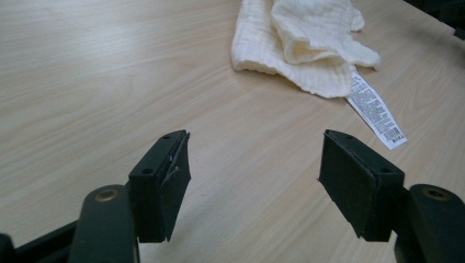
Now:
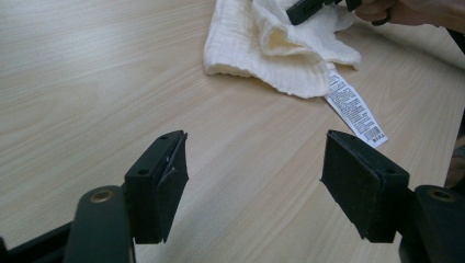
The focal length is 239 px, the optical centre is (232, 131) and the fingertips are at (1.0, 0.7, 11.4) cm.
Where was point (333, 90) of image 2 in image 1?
[354, 91]
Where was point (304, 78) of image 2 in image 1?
[326, 78]
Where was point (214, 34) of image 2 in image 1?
[242, 31]
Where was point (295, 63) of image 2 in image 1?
[318, 63]
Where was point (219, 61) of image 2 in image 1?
[248, 58]
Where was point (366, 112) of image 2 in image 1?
[386, 113]
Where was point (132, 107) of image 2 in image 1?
[165, 101]
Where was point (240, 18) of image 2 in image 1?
[266, 16]
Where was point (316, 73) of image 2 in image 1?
[338, 75]
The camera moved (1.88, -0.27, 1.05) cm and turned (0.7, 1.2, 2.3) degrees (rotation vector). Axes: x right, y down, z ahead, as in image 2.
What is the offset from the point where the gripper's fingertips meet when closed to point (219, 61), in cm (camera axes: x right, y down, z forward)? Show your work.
In image 1: (248, 58)
Lens distortion: small
Corrected for the turn = (248, 58) rotated by (-0.7, -1.2, -2.3) degrees = (240, 61)
Disparity in x = 240 - 219 = 21 px
Pixels from centre = 240 - 232 = 8 px
Depth = (focal length * move right - pixels from centre * move ahead) / disparity = (239 * 1.88 - 8 * 1.05) / 21 = (449.32 - 8.4) / 21 = 440.92 / 21 = 21.0 cm
Right of the camera = (x - centre x) * depth / focal length = (219 - 232) * 21.0 / 239 = -1.1 cm
Down from the camera = (y - centre y) * depth / focal length = (61 - 131) * 21.0 / 239 = -6.2 cm
Offset = (right, down, depth) - fingertips = (-1.1, -6.2, 21.0) - (1.0, 0.7, 11.4) = (-2.1, -6.9, 9.6) cm
Between the fingers? no
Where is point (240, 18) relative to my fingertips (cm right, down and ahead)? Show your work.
In image 1: (266, 16)
Lens distortion: small
Corrected for the turn = (266, 16) rotated by (-0.7, -1.2, -2.3) degrees = (256, 19)
Disparity in x = 256 - 240 = 16 px
Pixels from centre = 256 - 232 = 24 px
Depth = (focal length * move right - pixels from centre * move ahead) / disparity = (239 * 1.88 - 24 * 1.05) / 16 = (449.32 - 25.2) / 16 = 424.12 / 16 = 26.5 cm
Right of the camera ~ 0.9 cm
Down from the camera ~ -12.7 cm
Offset = (right, down, depth) - fingertips = (0.9, -12.7, 26.5) - (1.0, 0.7, 11.4) = (-0.1, -13.4, 15.1) cm
Between the fingers? no
